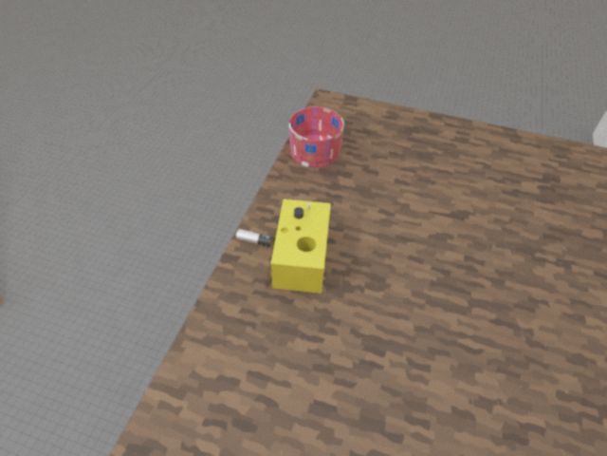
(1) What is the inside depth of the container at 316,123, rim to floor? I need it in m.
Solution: 0.078
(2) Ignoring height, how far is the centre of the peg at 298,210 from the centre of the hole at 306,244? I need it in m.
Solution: 0.071
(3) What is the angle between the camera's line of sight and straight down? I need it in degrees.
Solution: 41
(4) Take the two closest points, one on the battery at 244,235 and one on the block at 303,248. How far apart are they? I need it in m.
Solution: 0.017
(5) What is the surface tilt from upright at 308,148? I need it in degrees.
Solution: 3
